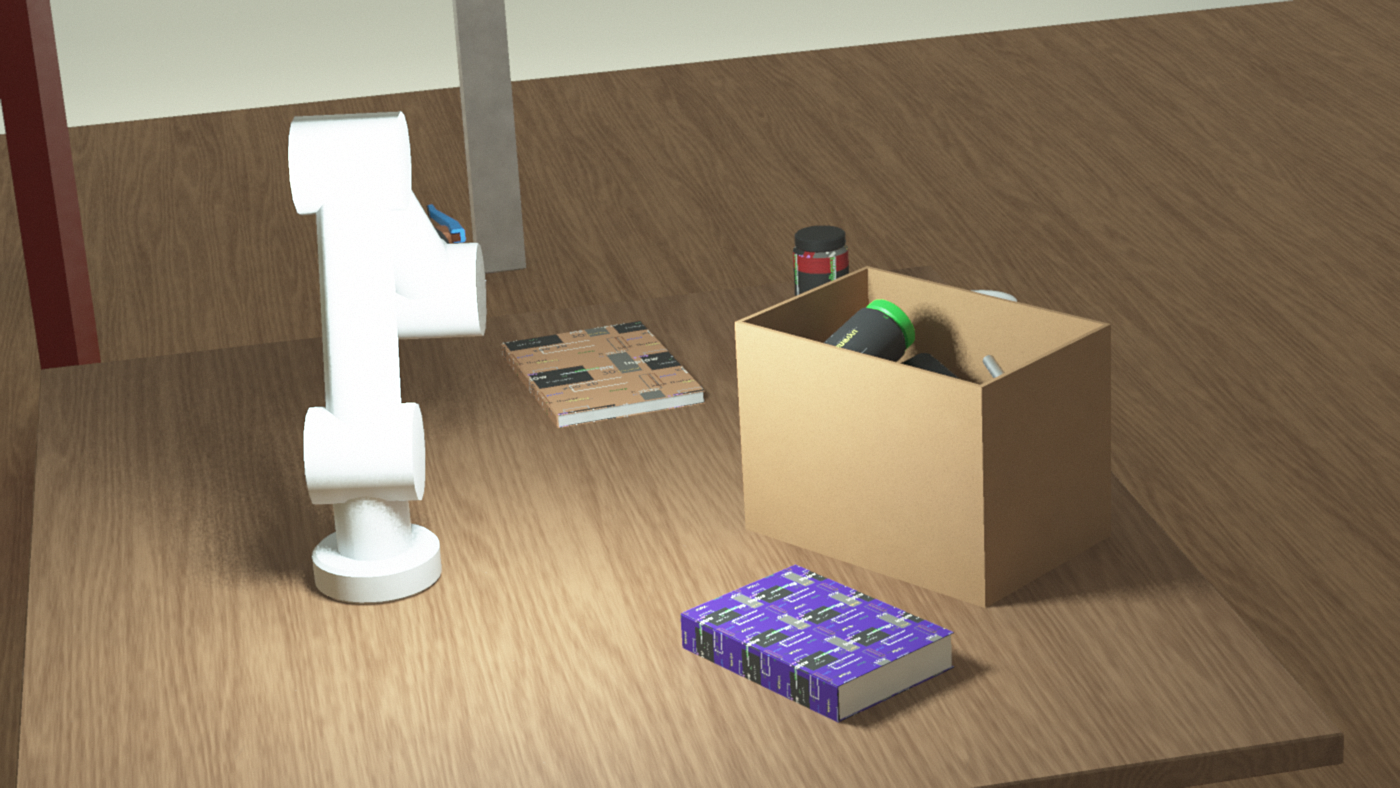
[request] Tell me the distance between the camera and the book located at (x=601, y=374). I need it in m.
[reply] It's about 3.17 m away.
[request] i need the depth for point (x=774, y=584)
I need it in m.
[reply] Close to 2.58 m.
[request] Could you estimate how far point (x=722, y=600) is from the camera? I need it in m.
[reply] Roughly 2.56 m.
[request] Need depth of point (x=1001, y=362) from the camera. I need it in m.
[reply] I'd say 2.75 m.
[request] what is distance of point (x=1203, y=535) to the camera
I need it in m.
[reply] Around 4.47 m.
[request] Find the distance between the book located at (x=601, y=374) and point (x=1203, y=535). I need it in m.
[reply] It comes to 1.62 m.
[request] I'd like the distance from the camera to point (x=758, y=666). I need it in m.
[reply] 2.47 m, roughly.
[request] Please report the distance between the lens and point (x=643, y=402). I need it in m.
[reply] It's about 3.09 m away.
